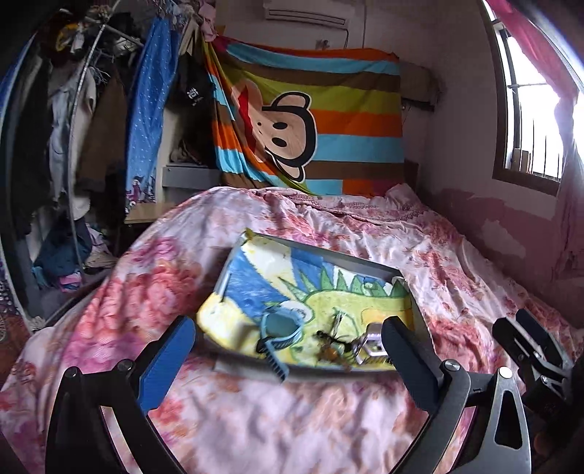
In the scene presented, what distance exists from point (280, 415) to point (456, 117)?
6.641 ft

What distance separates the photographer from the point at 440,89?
4.014ft

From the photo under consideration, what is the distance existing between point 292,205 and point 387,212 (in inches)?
25.15

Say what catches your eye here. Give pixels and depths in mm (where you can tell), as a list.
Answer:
- window [537,109]
- light blue watch [281,325]: 277 mm
- thin clip [338,321]: 345 mm
- striped monkey cloth [310,120]: 1392 mm
- shallow grey tray [329,260]: 457 mm
- pink floral bedspread [256,419]: 189 mm

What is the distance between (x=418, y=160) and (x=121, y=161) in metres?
2.135

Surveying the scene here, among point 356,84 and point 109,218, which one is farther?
point 356,84

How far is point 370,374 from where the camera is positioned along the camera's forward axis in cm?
27.9

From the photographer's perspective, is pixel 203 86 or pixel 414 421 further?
pixel 203 86

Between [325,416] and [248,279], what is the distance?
0.799 ft

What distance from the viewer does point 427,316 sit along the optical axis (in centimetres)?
40.0

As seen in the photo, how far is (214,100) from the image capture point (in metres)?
1.025

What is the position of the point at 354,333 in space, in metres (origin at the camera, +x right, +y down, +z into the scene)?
(0.106, 0.126, 0.334)

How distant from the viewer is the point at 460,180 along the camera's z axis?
1179 mm

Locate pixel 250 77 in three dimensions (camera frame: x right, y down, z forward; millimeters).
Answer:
(-258, -1198, 1154)

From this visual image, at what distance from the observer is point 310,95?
1.286 meters

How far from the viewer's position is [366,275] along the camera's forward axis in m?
0.467

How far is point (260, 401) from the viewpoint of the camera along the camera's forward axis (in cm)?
21.0

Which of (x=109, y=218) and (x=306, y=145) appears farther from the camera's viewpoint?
(x=306, y=145)
